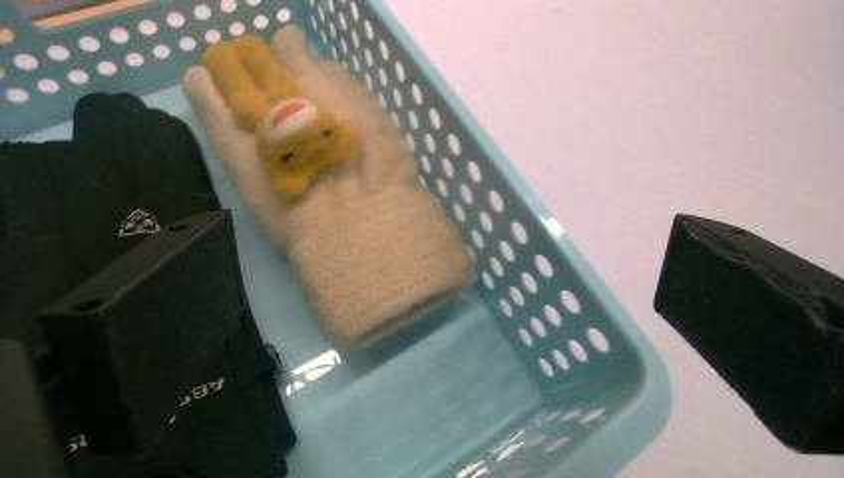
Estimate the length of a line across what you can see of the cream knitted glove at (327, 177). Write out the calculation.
Real size ≈ 7.6 cm
Opposite edges: (257, 218), (400, 135)
Size in pixels = √((400 - 257)² + (218 - 135)²) = 165 px
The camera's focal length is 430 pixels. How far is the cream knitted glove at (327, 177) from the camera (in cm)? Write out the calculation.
Distance = focal length · real size / size in pixels = 430 · 7.6 / 165 = 19.8 cm
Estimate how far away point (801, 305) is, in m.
0.06
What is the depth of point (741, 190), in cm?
26.1
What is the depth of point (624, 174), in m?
0.26
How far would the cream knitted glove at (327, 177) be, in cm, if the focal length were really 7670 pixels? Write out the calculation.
Distance = focal length · real size / size in pixels = 7670 · 7.6 / 165 = 353.3 cm
